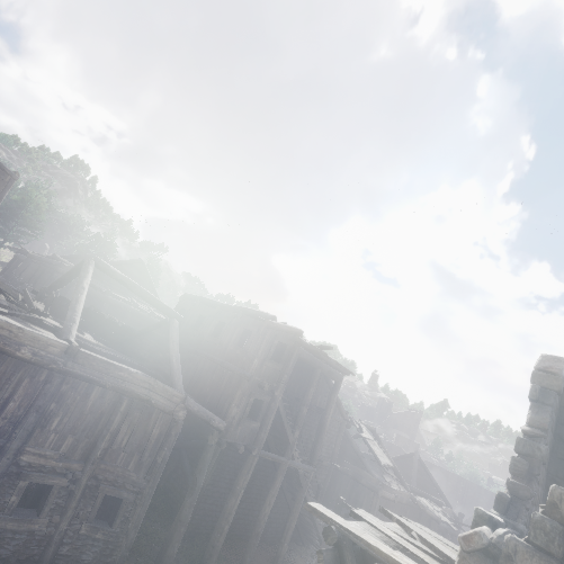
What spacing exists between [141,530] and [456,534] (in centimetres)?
2517

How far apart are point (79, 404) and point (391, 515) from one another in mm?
9597

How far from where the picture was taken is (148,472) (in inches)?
521

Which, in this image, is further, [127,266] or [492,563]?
[127,266]

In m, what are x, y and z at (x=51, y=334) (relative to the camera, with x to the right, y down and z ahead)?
(-7.84, 1.77, 12.33)

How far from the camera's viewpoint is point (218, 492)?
61.2 ft

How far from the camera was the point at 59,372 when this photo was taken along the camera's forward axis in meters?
11.2

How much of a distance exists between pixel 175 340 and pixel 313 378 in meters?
7.65

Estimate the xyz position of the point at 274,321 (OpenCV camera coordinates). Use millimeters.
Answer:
(-392, 1869, 17620)

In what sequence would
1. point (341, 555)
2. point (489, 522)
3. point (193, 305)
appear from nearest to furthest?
point (489, 522) → point (341, 555) → point (193, 305)

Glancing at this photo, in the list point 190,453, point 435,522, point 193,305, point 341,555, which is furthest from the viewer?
point 435,522

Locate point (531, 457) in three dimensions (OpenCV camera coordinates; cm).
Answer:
(540, 377, 808)

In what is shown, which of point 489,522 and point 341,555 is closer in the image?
point 489,522

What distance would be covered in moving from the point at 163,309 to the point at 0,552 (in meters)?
9.79

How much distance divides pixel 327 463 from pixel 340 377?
6658 millimetres

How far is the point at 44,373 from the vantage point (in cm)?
1097

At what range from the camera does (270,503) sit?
18.0 metres

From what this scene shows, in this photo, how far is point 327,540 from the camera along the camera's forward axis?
254 inches

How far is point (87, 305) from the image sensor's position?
28.2 meters

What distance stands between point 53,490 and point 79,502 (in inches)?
39.2

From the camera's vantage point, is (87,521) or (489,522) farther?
(87,521)

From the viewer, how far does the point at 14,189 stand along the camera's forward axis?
5115cm

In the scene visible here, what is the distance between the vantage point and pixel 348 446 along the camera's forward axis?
28.2 metres
